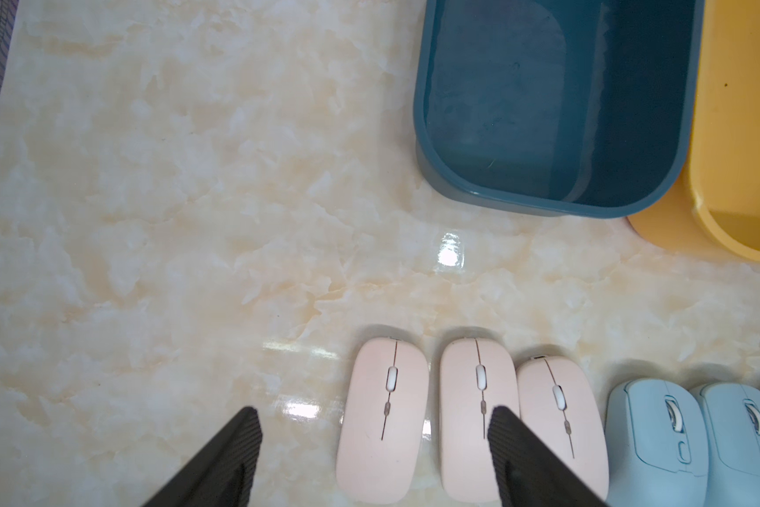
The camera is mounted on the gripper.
<question>To crop the smooth pale pink mouse @ <560, 414> out of this picture while leaving the pale pink oval plastic mouse @ <385, 416> in, which edge, right or left, should the crop come from?</question>
<answer>Right.</answer>
<question>Turn this picture upside down. Is the smooth pale pink mouse @ <560, 414> then on the right or left of the pale pink oval plastic mouse @ <385, 416>?</question>
<answer>Left.</answer>
